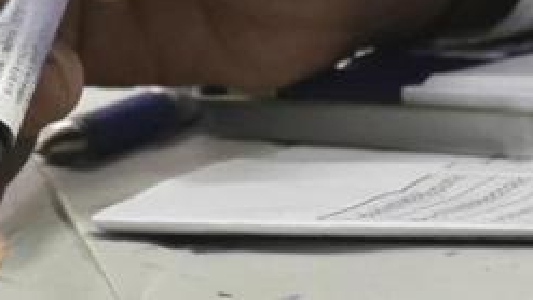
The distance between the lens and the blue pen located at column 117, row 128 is 32in.
